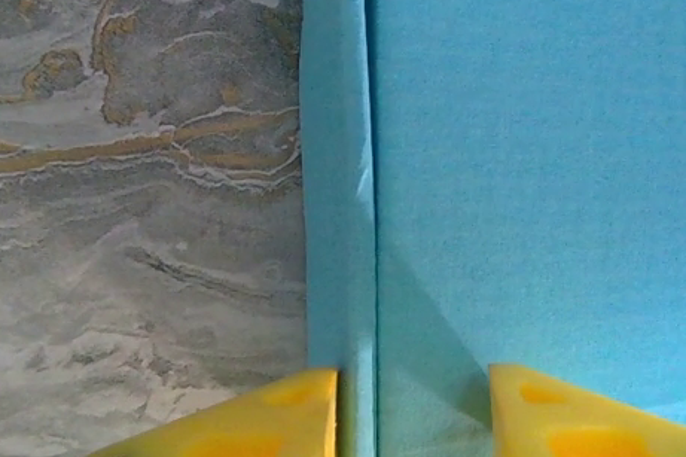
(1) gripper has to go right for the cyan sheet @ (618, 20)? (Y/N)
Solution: Y.
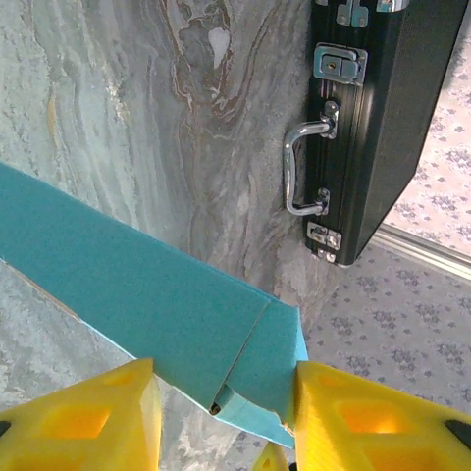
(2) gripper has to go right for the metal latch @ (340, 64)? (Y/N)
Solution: Y.
